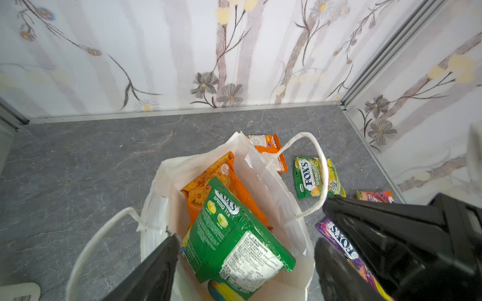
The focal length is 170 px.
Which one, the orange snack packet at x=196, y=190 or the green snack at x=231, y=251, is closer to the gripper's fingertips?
The green snack

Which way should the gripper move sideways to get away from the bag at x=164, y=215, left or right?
Right

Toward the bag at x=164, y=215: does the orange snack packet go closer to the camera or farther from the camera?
Closer

